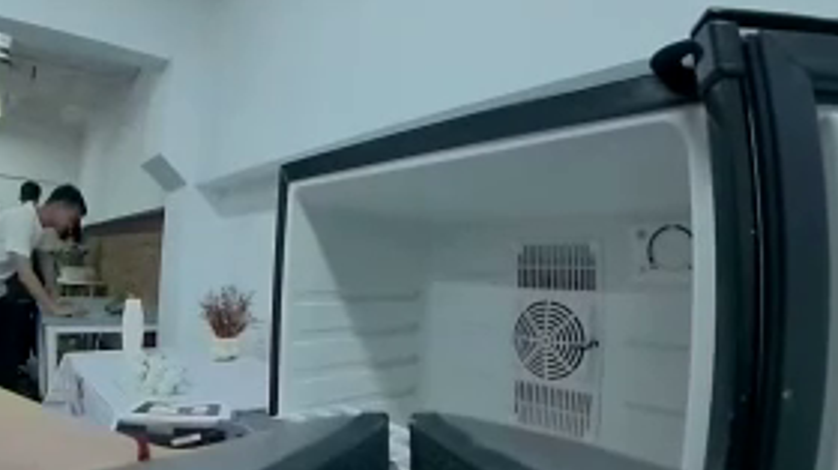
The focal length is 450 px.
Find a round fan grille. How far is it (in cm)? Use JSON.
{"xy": [552, 339], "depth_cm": 44.4}
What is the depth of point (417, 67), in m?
1.09
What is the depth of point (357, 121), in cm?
123.7
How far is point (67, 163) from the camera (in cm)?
426.3
